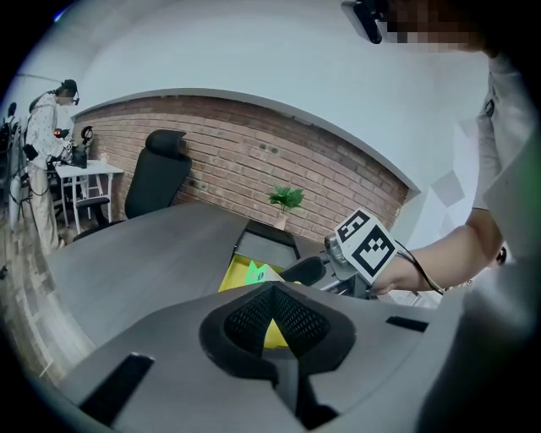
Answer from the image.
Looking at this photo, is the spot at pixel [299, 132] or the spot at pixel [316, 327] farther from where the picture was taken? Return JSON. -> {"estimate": "spot at pixel [299, 132]"}
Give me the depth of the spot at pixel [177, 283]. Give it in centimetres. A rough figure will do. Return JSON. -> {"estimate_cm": 24}
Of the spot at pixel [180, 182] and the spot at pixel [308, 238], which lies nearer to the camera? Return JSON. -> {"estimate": "spot at pixel [180, 182]"}
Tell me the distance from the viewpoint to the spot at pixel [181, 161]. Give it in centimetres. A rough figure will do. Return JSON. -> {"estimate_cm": 65}
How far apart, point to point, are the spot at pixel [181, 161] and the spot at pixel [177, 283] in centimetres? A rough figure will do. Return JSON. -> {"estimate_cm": 72}
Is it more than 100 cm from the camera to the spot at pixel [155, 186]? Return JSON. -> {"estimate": false}
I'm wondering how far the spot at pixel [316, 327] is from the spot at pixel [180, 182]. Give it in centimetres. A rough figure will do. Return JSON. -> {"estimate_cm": 85}
